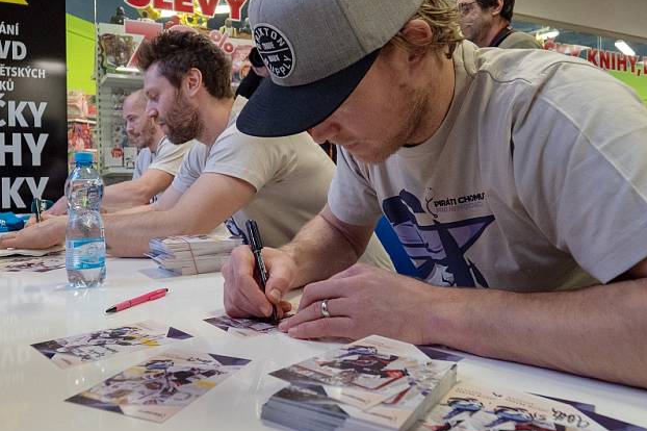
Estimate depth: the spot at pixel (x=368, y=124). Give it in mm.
975 mm
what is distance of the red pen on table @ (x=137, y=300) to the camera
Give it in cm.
111.0 cm
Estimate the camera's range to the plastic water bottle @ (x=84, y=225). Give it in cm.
140.0 cm
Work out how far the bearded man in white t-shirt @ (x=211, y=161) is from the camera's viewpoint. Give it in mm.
1524 mm
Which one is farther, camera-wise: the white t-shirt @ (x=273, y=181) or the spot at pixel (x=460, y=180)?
The white t-shirt @ (x=273, y=181)
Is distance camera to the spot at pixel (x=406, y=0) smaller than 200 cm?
Yes
